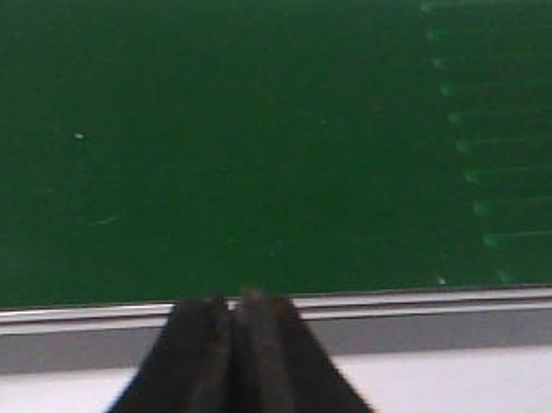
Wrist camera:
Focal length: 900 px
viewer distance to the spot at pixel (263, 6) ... 15.9 inches.
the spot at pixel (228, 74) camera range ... 15.1 inches.
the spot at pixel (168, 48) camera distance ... 15.2 inches.
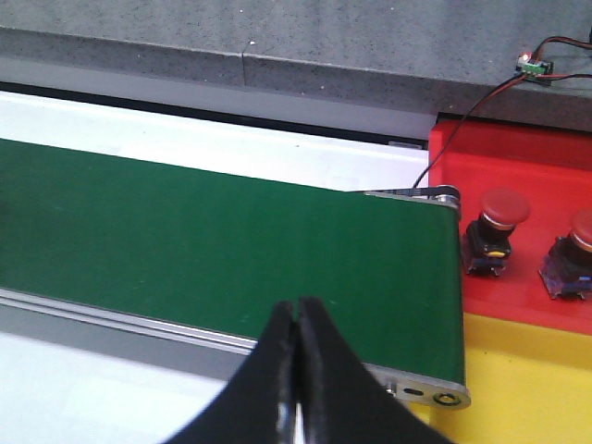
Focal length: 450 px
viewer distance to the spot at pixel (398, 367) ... 10.9 inches.
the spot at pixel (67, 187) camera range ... 15.3 inches.
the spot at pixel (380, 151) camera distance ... 21.0 inches.
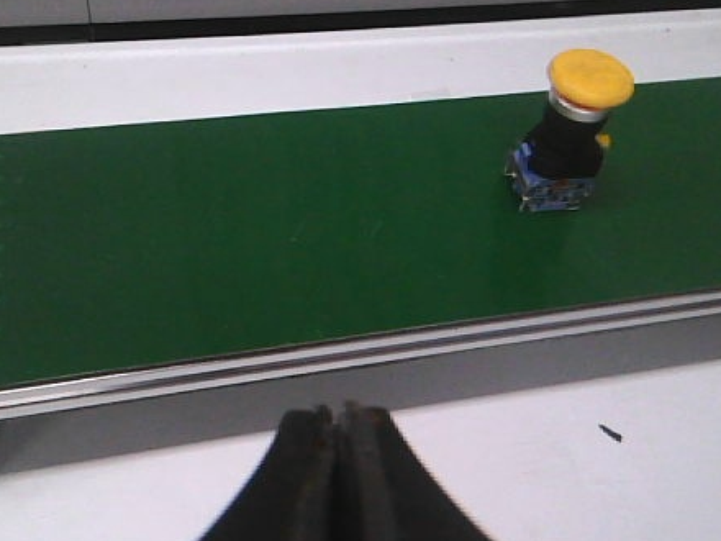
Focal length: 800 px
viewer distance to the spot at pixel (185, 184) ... 15.3 inches.
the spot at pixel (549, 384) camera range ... 16.7 inches.
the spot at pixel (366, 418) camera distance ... 4.5 inches.
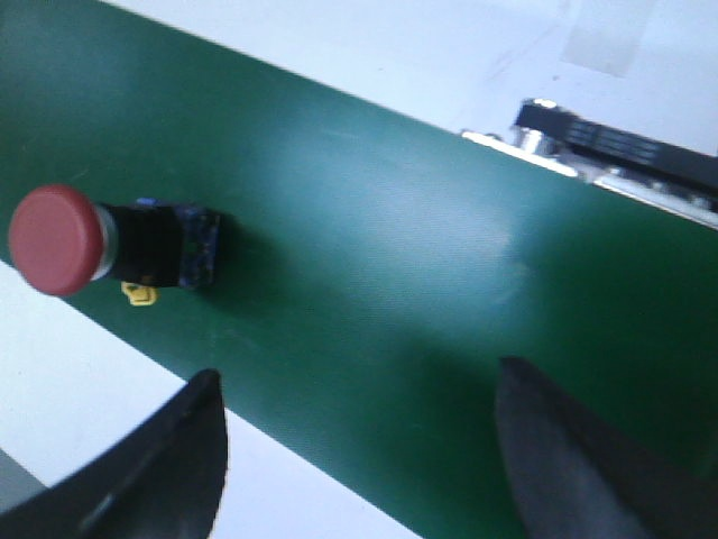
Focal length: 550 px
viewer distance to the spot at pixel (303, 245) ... 9.2 inches.
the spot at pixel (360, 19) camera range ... 11.9 inches.
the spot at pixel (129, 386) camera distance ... 13.9 inches.
